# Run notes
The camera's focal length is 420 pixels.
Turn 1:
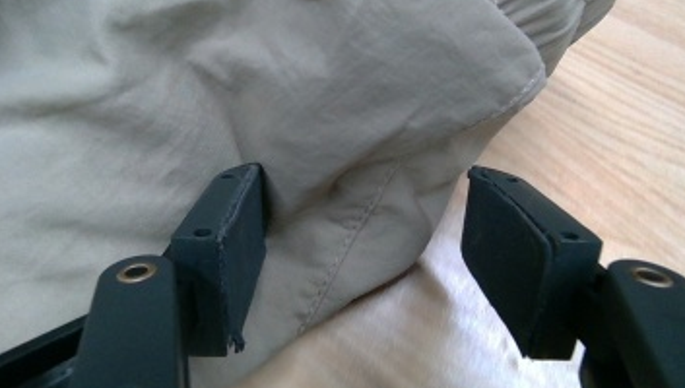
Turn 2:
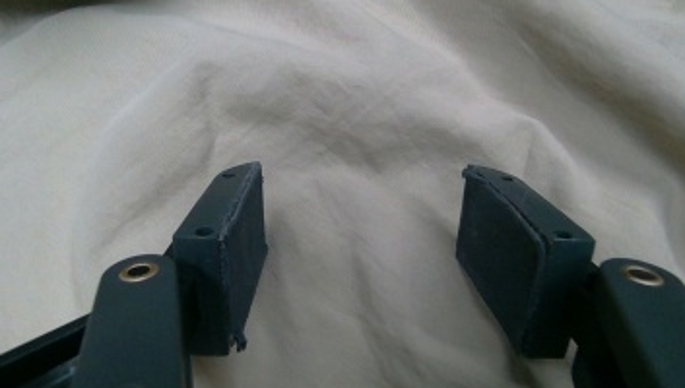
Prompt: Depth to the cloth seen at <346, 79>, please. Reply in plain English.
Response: The depth is 15.0 cm.

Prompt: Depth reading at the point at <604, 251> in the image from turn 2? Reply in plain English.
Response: About 11.6 cm.

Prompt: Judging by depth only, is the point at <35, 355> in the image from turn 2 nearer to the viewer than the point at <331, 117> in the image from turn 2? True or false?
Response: True

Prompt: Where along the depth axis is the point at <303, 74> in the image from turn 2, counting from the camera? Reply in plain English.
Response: Its depth is about 15.4 cm.

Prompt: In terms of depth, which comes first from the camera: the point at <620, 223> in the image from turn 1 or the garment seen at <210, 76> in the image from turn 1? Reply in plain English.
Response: Pretty sure it's the garment seen at <210, 76> in the image from turn 1.

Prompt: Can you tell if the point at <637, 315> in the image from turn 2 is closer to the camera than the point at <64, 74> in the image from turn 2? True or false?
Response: True

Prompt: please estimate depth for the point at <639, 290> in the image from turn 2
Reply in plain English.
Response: Close to 6.7 cm.

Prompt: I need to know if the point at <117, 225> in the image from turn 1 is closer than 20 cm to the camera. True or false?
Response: True

